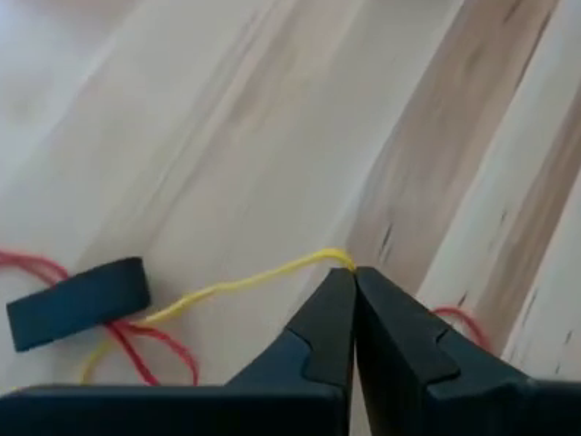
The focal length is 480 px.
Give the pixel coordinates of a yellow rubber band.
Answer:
(259, 277)

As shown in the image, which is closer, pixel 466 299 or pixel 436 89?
pixel 466 299

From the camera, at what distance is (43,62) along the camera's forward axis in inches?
8.80

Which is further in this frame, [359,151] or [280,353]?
[359,151]

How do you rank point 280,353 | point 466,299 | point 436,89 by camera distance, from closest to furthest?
point 280,353
point 466,299
point 436,89

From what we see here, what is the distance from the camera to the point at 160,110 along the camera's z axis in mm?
220

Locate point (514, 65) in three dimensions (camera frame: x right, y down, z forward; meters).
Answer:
(0.112, -0.077, 0.230)

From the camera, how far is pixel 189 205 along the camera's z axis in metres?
0.210

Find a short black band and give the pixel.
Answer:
(78, 305)

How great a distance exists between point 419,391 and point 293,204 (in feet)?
0.507

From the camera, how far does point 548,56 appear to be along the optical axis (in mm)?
232

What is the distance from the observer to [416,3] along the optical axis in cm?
23.6

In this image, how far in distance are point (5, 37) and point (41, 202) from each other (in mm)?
84

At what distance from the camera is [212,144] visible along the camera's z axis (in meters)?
0.217

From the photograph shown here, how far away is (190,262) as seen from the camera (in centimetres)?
20.5

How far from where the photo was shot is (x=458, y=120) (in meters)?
0.223

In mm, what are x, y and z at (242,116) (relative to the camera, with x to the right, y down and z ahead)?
(-22, -47, 220)

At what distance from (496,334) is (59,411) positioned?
0.199m

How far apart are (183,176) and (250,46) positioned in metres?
0.072
